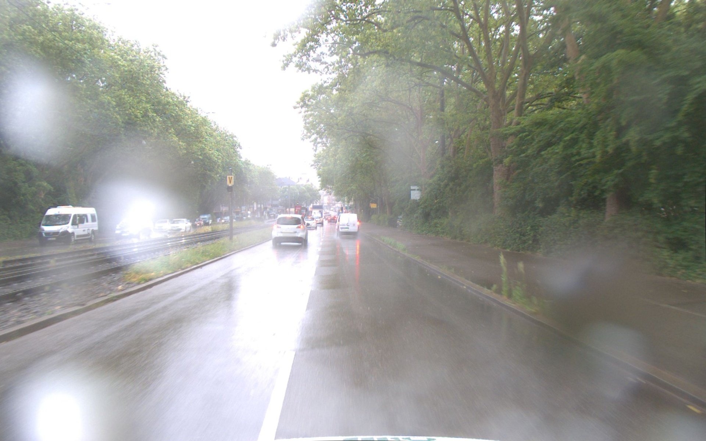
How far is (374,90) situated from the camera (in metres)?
39.8

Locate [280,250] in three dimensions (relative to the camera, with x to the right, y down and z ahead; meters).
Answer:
(-4.07, 1.64, 30.83)

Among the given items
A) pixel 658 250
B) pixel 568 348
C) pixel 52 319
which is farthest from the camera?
pixel 658 250

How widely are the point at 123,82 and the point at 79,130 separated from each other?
6878 millimetres

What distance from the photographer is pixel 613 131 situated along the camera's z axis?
14.8m

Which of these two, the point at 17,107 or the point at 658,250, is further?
the point at 17,107

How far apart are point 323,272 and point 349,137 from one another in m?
42.3

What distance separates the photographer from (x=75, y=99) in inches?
1826

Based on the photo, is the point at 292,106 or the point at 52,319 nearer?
the point at 52,319

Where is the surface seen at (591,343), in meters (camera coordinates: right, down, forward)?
(2.84, 1.46, 7.24)

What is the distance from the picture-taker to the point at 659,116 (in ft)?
42.0

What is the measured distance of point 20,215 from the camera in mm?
47386

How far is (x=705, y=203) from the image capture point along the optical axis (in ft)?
40.0

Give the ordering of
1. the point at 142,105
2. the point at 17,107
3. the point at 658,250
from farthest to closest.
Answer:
the point at 142,105
the point at 17,107
the point at 658,250

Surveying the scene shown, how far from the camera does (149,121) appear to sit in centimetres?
5426

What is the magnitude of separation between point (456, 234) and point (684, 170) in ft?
74.7

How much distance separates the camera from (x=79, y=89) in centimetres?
4476

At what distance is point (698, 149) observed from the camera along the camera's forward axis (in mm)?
12689

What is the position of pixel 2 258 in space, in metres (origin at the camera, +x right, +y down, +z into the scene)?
(-12.74, 1.41, 21.23)

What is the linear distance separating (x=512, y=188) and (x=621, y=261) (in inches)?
409

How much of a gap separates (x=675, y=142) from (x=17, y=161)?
170 feet

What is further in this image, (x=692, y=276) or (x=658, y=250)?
(x=658, y=250)

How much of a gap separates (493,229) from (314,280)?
1417cm
